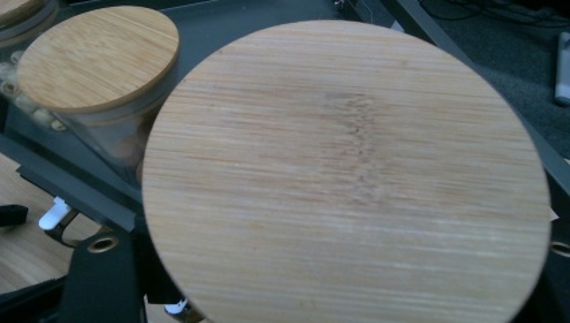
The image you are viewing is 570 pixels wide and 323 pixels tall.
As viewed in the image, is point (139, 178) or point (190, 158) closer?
point (190, 158)

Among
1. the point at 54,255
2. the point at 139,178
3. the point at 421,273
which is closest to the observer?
the point at 421,273

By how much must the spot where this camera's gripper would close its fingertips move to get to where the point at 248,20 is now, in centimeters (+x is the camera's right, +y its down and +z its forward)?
(-4.3, -14.2, 16.2)

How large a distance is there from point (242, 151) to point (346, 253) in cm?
3.2

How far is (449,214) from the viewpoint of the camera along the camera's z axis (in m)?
0.061

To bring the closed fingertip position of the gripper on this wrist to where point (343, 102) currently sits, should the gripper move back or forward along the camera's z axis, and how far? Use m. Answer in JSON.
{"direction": "back", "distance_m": 0.041}

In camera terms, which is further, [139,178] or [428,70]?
[139,178]

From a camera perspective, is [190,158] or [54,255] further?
[54,255]

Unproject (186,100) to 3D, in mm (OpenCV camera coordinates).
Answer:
(-24, -16, 73)

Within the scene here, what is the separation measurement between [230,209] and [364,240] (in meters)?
0.029

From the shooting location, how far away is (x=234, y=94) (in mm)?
73

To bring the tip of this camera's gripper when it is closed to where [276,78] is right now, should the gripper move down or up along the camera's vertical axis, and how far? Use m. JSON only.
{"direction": "up", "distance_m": 0.030}

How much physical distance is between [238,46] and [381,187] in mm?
52

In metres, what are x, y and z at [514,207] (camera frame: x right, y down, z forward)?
(0.049, 0.010, 0.062)

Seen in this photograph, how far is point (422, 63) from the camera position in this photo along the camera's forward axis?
7.6 cm

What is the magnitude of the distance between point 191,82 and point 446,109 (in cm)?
6.4

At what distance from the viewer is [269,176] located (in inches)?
2.56

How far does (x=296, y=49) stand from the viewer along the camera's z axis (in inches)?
3.07

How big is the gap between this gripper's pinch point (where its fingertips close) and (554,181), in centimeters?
11.1

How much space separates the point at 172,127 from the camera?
70mm

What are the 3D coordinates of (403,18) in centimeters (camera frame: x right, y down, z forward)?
(8.2, -9.8, 19.7)

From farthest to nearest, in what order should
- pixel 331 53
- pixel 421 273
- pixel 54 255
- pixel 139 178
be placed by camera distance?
pixel 54 255
pixel 139 178
pixel 331 53
pixel 421 273

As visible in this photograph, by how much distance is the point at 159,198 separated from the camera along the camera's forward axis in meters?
0.064

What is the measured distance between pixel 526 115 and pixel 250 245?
1506mm

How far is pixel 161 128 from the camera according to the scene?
0.070 m

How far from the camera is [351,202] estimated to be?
63 millimetres
